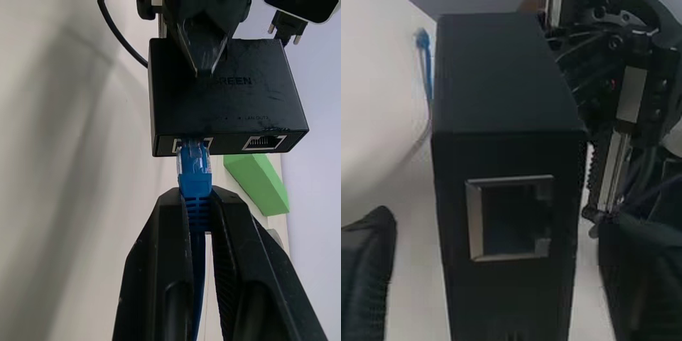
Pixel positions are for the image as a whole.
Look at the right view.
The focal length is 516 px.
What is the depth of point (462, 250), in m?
0.090
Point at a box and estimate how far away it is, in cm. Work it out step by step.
Position in the image: (499, 207)
Edges: (437, 208), (578, 208)
Size in the image = 578 - 437 = 141 px
Actual size ≈ 2.4 cm
Distance from the camera = focal length * actual size / size in the image = 516 * 2.4 / 141 = 8.8 cm
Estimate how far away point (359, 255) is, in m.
0.093
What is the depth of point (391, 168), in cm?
32.7
